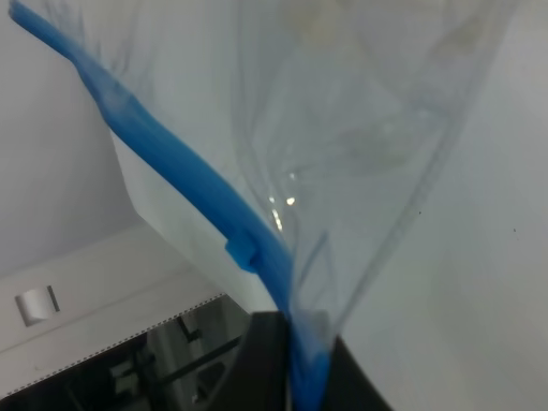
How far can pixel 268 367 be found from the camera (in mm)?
95

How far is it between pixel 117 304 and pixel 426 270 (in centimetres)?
104.7

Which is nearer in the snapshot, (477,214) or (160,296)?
(477,214)

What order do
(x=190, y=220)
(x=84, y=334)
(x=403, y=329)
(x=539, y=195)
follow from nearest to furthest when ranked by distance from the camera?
(x=539, y=195) → (x=403, y=329) → (x=190, y=220) → (x=84, y=334)

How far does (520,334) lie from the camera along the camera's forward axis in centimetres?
25.7

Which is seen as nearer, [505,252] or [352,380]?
[352,380]

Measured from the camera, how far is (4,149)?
825 millimetres

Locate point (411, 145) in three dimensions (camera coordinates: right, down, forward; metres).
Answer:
(0.062, -0.027, 0.293)

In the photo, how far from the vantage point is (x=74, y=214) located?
942 millimetres

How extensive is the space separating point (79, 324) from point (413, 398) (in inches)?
39.74

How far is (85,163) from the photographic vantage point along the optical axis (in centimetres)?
89.6

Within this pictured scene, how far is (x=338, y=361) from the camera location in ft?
0.319

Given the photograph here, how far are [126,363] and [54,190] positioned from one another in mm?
2485

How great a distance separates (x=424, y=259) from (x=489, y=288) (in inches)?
1.52

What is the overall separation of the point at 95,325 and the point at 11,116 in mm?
574

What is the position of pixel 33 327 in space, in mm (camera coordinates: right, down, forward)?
(-443, 225, 1200)

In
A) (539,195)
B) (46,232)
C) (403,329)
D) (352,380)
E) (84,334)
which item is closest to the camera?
(352,380)

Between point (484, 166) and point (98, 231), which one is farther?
point (98, 231)

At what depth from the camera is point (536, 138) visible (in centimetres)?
21.8

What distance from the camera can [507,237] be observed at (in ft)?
0.806

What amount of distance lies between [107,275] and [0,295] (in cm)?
18.5

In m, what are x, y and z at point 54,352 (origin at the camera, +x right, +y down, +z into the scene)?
(-0.422, 0.282, 1.250)

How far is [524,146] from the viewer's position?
0.734ft
